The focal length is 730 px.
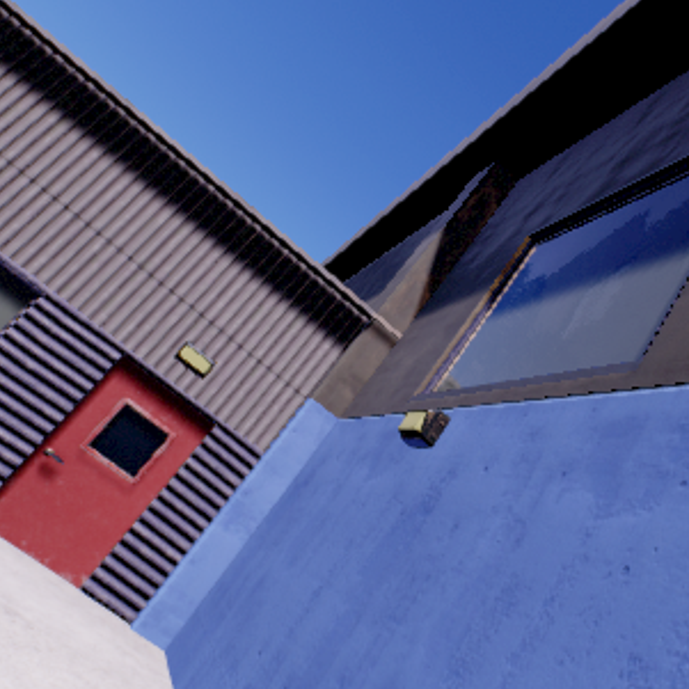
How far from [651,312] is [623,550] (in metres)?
2.22

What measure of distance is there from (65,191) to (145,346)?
226 cm

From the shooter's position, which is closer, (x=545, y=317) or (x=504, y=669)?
(x=504, y=669)

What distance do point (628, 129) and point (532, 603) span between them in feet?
21.6

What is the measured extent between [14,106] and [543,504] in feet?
29.1

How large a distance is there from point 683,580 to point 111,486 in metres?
8.29

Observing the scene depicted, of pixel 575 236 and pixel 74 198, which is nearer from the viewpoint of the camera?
pixel 575 236

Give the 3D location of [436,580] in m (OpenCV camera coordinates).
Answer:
(0.62, 1.52, 4.78)

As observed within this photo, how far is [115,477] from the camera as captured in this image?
999 cm

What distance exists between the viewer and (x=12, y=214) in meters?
9.94

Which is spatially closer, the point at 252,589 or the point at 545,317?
the point at 545,317

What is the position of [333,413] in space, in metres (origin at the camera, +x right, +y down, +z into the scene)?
(-0.08, 0.95, 10.51)

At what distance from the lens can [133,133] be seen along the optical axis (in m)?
10.5

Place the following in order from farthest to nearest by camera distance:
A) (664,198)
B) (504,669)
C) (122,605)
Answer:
(122,605), (664,198), (504,669)

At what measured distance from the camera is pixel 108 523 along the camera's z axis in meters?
9.91

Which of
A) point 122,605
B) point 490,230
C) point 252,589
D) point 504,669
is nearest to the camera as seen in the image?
point 504,669

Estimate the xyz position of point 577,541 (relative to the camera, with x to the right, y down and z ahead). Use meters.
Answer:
(1.23, 1.03, 3.72)

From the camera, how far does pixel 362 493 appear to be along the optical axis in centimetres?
731

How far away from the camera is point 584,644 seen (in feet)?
10.4

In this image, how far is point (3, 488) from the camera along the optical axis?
380 inches

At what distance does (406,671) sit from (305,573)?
2864mm

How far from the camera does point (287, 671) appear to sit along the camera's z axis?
231 inches

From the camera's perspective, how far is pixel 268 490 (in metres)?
10.2
